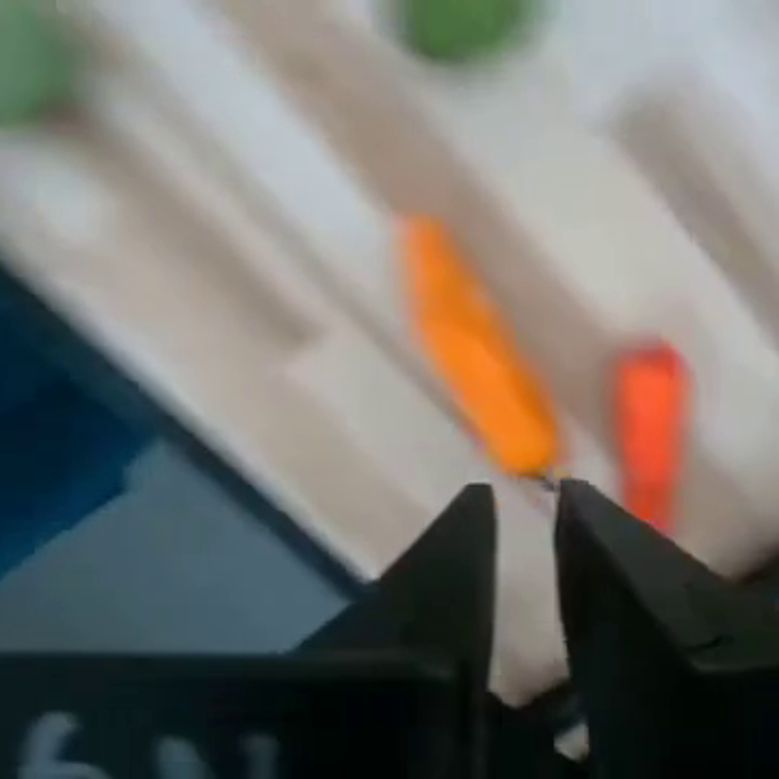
Suppose a grasp at the current spot misses the red-orange pepper at (650, 436). Seen from the camera, which side of the empty grasp is the red-orange pepper at (650, 436) on, right or left?
right
Which side of the red-orange pepper at (650, 436), left or right from the camera's view, is farther from the orange carrot for a hand to reach in?
right
